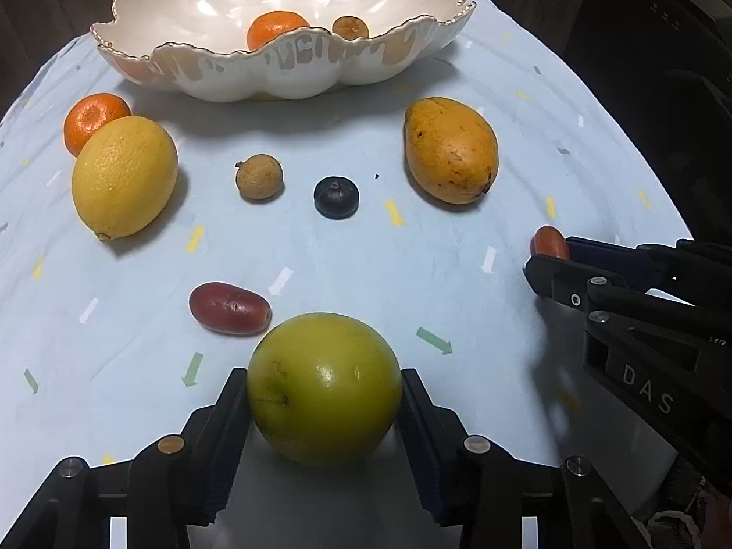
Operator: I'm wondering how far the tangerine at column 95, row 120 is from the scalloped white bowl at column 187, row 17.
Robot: 17.3 cm.
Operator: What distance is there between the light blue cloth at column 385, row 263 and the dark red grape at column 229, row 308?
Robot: 7.0 cm.
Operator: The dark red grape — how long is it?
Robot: 3.4 cm.
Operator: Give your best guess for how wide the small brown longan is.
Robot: 2.3 cm.
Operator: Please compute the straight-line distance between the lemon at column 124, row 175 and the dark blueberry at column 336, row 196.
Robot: 9.7 cm.
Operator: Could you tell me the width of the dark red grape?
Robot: 2.0 cm.
